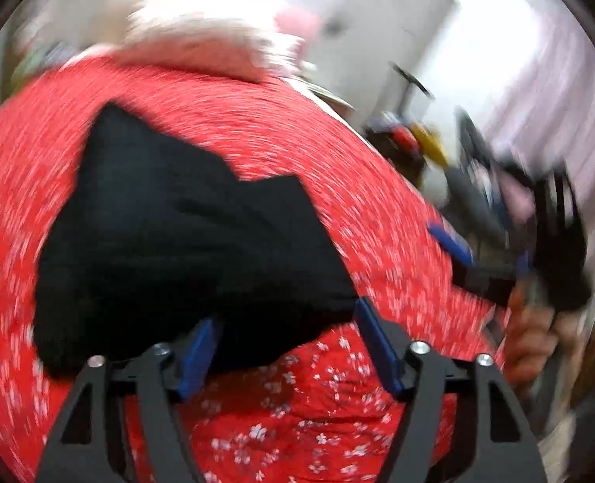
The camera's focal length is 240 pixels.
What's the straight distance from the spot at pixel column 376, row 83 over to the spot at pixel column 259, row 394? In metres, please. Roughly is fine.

approx 2.46 m

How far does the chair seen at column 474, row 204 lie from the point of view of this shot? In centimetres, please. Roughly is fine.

Looks like 96 cm.

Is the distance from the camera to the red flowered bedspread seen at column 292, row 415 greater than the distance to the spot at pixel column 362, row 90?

nope

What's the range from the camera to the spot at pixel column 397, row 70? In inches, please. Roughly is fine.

That's 54 in.

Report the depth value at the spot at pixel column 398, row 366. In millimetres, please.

The spot at pixel column 398, row 366 sits about 70 mm away.

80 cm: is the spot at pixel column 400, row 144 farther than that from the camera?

yep

